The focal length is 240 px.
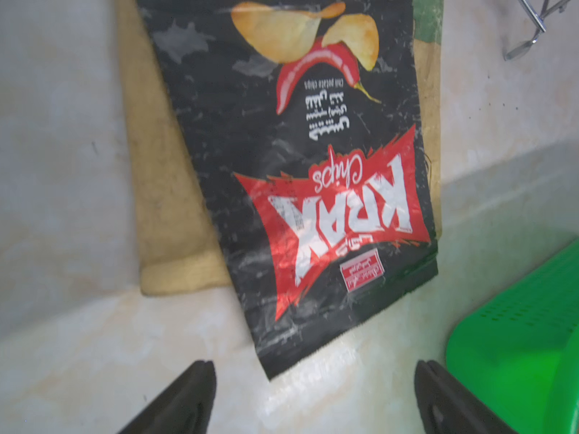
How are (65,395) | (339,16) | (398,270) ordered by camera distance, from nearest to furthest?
(65,395), (339,16), (398,270)

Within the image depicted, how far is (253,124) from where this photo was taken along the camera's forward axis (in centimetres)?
13.1

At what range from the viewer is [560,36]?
10.27 inches

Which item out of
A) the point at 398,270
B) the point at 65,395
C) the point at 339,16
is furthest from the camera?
the point at 398,270

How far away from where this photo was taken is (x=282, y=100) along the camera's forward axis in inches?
5.26

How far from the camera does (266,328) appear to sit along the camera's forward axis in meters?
0.141

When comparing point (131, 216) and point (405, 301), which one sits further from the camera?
point (405, 301)

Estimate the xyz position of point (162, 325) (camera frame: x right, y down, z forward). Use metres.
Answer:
(-0.067, 0.054, 0.132)

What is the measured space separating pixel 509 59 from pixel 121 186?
1.116 feet

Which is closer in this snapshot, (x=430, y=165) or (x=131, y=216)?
(x=131, y=216)

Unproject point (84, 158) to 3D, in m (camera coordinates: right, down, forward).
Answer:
(-0.095, -0.025, 0.122)

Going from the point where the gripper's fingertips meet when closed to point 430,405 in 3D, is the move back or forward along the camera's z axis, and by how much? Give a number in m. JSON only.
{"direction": "back", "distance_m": 0.021}

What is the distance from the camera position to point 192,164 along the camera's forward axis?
0.132 meters

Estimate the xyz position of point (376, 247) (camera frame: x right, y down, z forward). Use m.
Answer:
(0.062, 0.021, 0.166)

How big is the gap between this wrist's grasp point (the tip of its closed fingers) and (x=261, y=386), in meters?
0.077

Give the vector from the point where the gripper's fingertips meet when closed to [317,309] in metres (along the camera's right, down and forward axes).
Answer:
(0.011, 0.000, 0.058)

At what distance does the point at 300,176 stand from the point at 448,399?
11.2cm

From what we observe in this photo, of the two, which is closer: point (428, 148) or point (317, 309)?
point (317, 309)

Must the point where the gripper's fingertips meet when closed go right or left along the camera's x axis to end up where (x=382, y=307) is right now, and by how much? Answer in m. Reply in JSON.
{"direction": "right", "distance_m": 0.060}

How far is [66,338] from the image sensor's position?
11.9 cm

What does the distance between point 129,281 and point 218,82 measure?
10.4cm

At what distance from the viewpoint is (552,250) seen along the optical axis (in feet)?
0.870

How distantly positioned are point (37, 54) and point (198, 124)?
0.069m

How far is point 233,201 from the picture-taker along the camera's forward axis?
132mm

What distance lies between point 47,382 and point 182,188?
4.02 inches

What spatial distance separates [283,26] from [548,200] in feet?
1.100

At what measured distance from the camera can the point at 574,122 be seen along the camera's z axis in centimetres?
27.6
